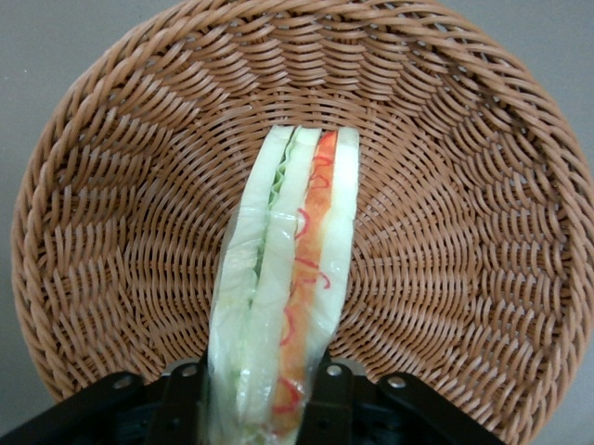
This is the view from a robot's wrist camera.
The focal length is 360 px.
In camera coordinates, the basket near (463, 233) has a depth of 8.5 inches.
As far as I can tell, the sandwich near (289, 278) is 5.4 inches from the camera.
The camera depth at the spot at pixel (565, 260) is 6.9 inches.
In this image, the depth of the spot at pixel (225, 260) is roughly 5.6 inches.
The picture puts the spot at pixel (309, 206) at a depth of 6.1 inches.
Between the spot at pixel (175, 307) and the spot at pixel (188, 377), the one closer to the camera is the spot at pixel (188, 377).
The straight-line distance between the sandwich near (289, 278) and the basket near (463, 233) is 5.1 inches.
